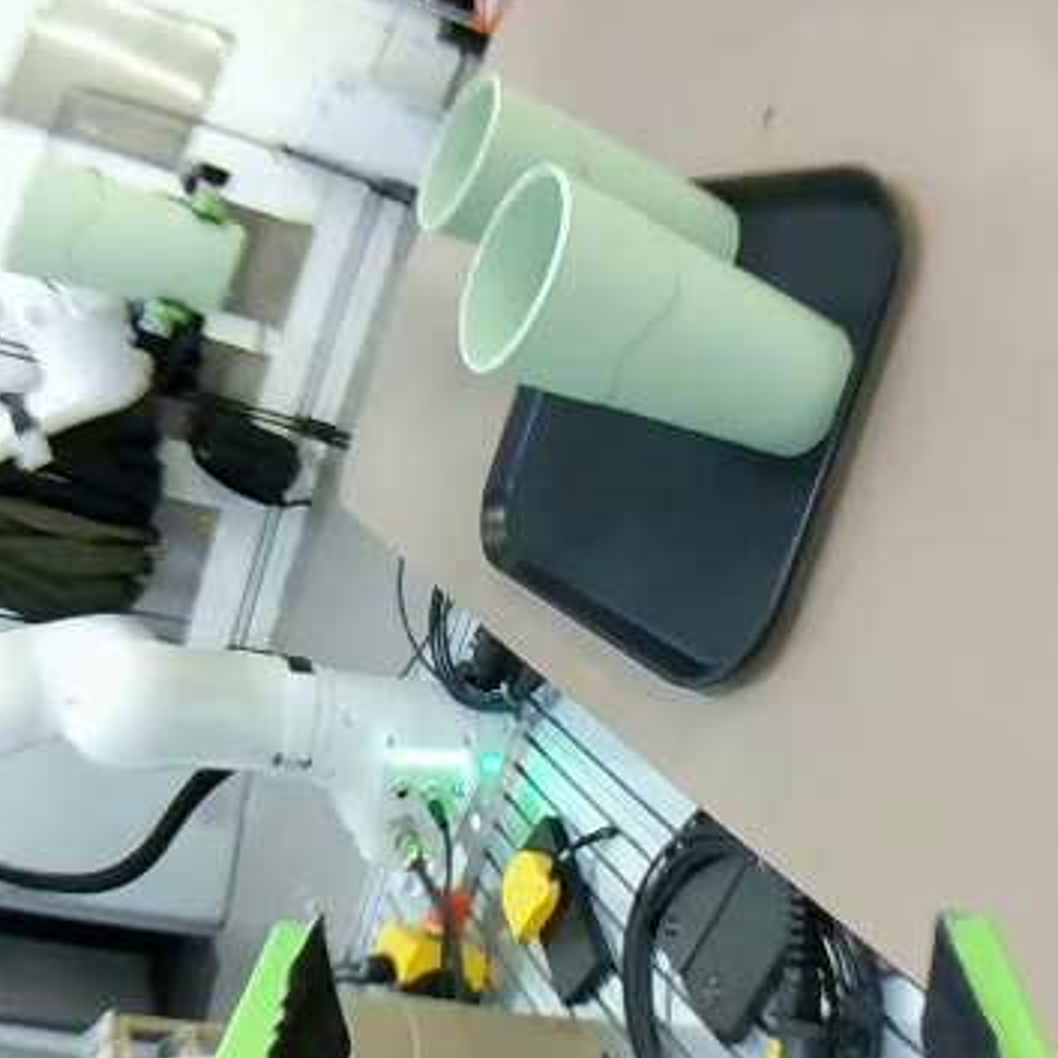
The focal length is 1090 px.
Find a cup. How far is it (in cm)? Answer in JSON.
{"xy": [594, 307], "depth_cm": 39.1}
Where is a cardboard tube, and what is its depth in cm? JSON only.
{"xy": [424, 1050], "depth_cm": 69.0}
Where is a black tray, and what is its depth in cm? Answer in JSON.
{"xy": [663, 534], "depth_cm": 57.4}
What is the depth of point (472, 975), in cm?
92.3
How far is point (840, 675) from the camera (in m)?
0.444
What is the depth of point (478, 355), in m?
0.428
